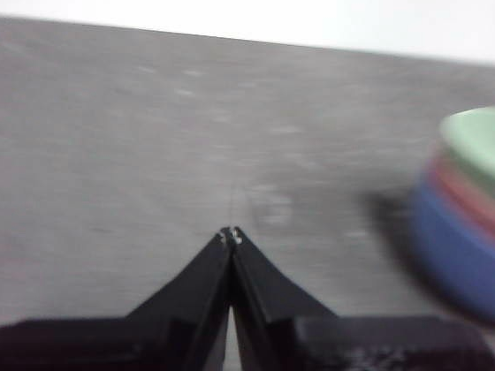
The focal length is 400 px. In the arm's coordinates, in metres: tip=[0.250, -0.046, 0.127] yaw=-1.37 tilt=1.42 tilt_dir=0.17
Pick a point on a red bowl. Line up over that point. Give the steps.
Red bowl: pixel (472, 202)
Where the gripper would land: below the picture
Gap right in the picture ≈ 0.147 m
Gap up in the picture ≈ 0.089 m
Picture right, in the arm's axes = (cos(yaw), sin(yaw)) = (cos(-1.37), sin(-1.37)) = (0.199, -0.980)
Picture up, in the arm's axes = (-sin(yaw), cos(yaw)) = (0.980, 0.199)
Move = gap right × picture right + gap up × picture up = 0.147 × (0.199, -0.980) + 0.089 × (0.980, 0.199) = (0.116, -0.126) m
Goal = tip + move = (0.250, -0.046) + (0.116, -0.126) = (0.366, -0.172) m
Distance to move = √(0.116² + (-0.126)²) = 0.171 m
Already lined up (within 0.02 m)? 0.171 ≥ 0.02, so no
